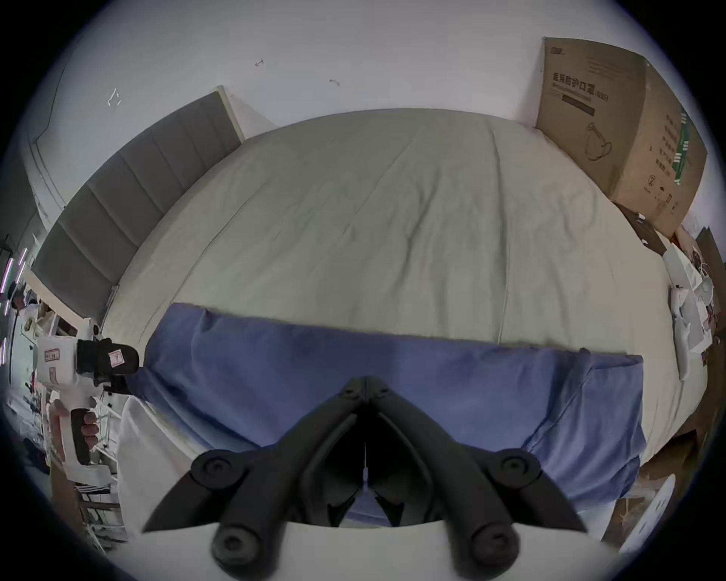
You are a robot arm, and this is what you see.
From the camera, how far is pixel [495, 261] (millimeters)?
221
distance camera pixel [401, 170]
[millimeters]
355
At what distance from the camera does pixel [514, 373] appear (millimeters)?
146
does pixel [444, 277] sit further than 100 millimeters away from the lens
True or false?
true
